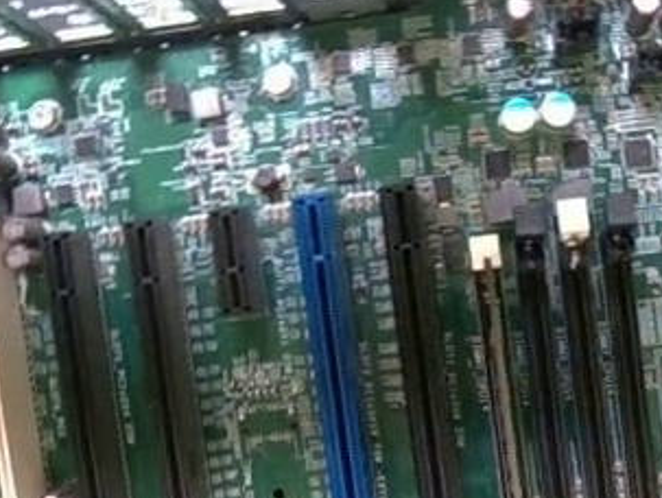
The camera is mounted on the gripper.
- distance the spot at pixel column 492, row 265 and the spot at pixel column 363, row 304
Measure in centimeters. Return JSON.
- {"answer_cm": 3.8}
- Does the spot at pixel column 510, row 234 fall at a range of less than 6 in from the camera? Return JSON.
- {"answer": false}
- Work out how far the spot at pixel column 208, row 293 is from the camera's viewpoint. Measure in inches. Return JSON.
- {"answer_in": 8.6}
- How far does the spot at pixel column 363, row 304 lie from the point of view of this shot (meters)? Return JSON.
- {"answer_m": 0.210}
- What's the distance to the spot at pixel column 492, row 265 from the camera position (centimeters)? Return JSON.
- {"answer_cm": 18.5}
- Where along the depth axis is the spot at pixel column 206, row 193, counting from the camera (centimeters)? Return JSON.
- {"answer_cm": 22.0}
